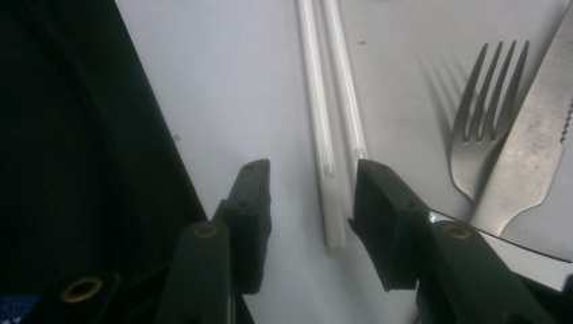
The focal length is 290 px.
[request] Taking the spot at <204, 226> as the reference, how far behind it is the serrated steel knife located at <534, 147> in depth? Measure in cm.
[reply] 4.9 centimeters farther.
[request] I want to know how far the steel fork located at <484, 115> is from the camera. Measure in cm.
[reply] The depth is 13.0 centimeters.
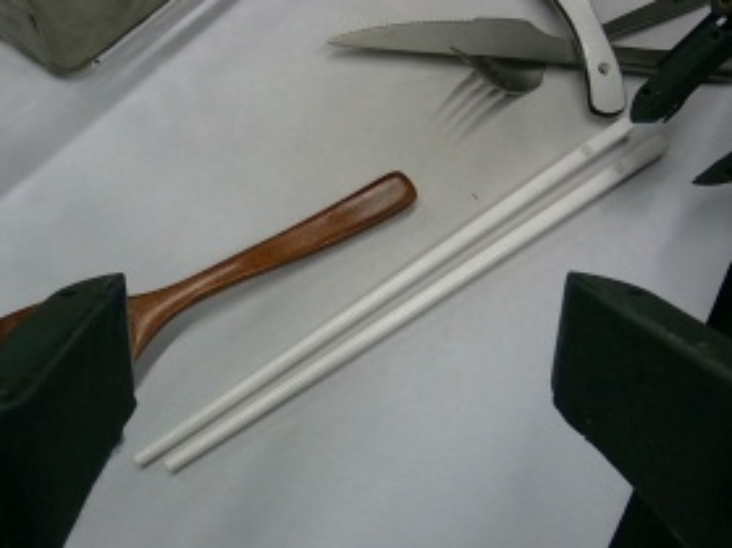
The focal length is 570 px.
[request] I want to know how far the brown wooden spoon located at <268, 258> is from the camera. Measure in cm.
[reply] The depth is 20.1 centimeters.
